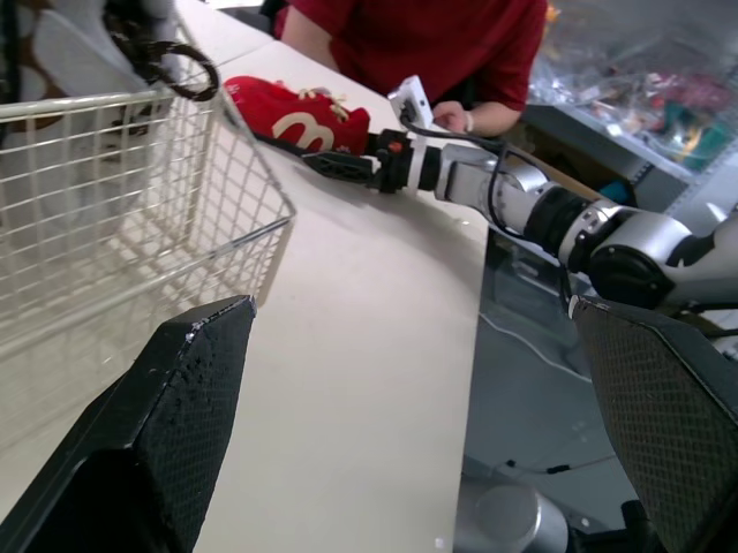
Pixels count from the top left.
Q1. Which lies at a shorter distance from the camera: the point at (106, 301) or the point at (490, 501)?
A1. the point at (106, 301)

Q2. Of the point at (464, 311) and the point at (362, 48), is the latter farther from the camera?
A2. yep

Q3. How far is the point at (447, 331) from me, looking through this camera?
A3. about 37.5 centimetres

